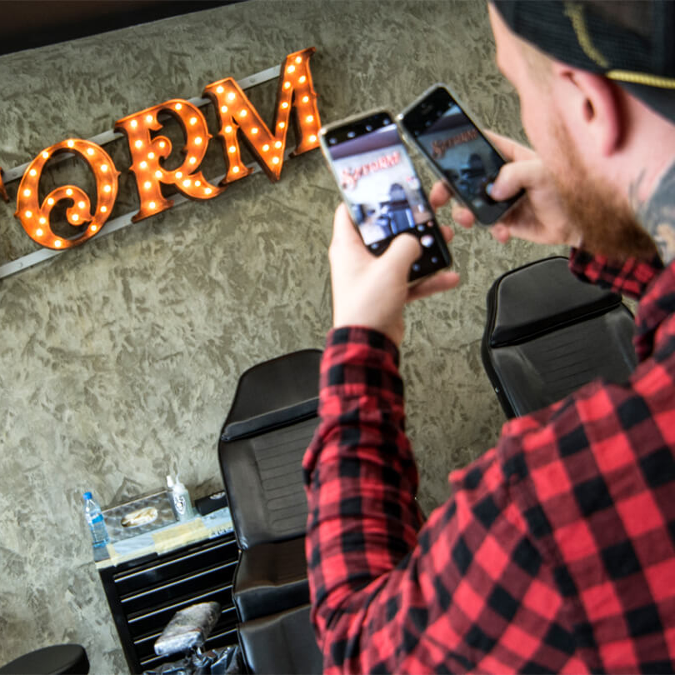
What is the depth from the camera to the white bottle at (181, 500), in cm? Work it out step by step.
Edge pixels: (172, 473), (188, 520)
Physical span parallel to the image plane ≈ 21.5 cm
Span in the image = √((188 - 172)² + (520 - 473)²) = 50 px
Focal length ≈ 840 px
Depth = focal length · physical span / span in the image = 840 · 21.5 / 50 = 361.2 cm
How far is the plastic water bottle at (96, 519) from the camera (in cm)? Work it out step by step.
Edge pixels: (88, 491), (102, 547)
Physical span parallel to the image plane ≈ 25.1 cm
Span in the image = √((102 - 88)² + (547 - 491)²) = 58 px
Depth = focal length · physical span / span in the image = 840 · 25.1 / 58 = 363.5 cm
